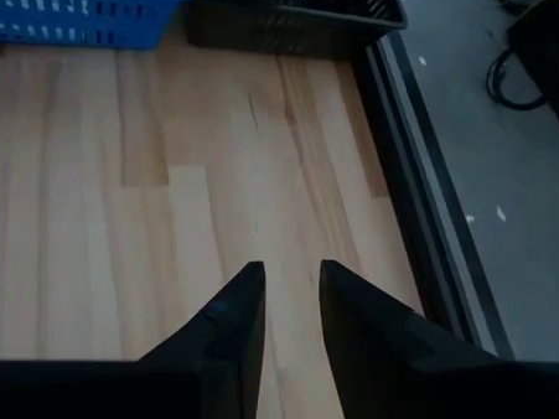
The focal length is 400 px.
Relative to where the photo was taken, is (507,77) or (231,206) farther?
(507,77)

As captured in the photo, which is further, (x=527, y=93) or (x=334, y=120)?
(x=527, y=93)

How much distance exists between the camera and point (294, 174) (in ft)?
0.887

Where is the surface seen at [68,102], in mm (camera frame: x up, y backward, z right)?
(62, -224, -122)

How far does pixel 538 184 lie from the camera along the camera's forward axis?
5.880 feet

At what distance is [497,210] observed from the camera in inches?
64.24

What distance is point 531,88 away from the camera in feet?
6.604

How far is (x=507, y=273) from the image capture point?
153.2 centimetres

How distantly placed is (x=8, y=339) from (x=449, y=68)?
6.595 ft

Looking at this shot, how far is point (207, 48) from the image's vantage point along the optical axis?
277mm

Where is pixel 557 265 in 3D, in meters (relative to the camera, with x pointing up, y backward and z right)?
(-0.223, -1.652, 1.092)

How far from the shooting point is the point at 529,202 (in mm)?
1727

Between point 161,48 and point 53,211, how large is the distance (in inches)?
5.10

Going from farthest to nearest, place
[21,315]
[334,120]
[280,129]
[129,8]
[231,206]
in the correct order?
[334,120]
[280,129]
[231,206]
[129,8]
[21,315]

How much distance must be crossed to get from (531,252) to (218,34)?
5.664ft

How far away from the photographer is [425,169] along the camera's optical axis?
0.296 metres

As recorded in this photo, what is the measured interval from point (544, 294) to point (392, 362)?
1.819m

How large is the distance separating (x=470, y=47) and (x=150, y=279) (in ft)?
7.104

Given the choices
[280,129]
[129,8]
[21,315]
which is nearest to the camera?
[21,315]

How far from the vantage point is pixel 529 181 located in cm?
177.3

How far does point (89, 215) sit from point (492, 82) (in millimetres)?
2091

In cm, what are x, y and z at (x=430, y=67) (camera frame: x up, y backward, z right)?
(62.2, -180.0, 65.8)

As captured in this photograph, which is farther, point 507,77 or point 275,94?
point 507,77
